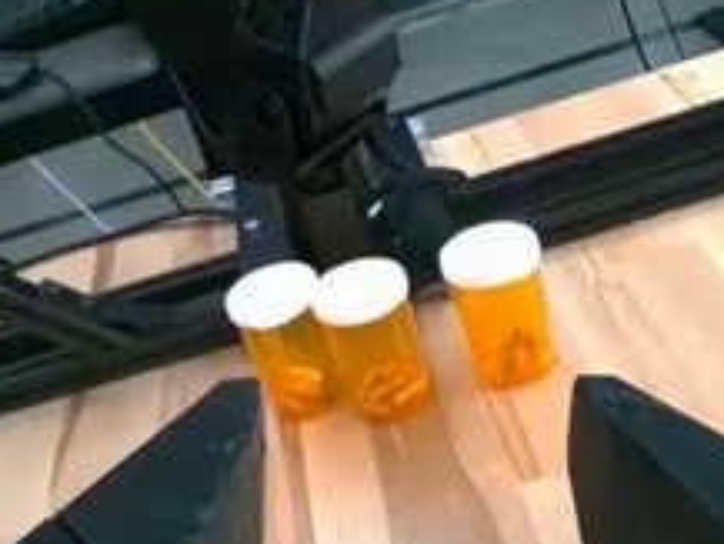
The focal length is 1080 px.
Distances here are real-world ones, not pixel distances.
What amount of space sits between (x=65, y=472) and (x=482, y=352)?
8.53 inches

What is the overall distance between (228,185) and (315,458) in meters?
0.31

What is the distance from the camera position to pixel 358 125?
569 mm

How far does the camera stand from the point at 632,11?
9.874 ft

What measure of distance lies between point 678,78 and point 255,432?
2.225 feet

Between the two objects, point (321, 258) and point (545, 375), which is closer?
point (545, 375)

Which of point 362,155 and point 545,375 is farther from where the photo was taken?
point 362,155

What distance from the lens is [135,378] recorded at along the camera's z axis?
594mm

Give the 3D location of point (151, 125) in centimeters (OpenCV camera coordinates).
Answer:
(-19.5, -13.6, 99.4)

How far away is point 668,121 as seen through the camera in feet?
2.10

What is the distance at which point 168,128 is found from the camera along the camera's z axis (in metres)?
0.99

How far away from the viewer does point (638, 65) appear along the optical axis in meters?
2.72

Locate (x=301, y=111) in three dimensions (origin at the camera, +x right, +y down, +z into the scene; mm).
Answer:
(-31, -81, 545)

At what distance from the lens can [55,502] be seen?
0.52 meters

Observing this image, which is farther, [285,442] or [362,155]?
[362,155]

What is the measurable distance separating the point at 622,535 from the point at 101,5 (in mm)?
983

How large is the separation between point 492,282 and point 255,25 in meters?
0.17

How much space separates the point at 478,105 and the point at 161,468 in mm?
2764

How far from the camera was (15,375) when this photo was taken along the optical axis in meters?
0.60

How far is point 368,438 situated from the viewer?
1.639 ft

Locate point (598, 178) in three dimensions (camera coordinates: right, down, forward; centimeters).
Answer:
(13.5, -5.4, 62.1)
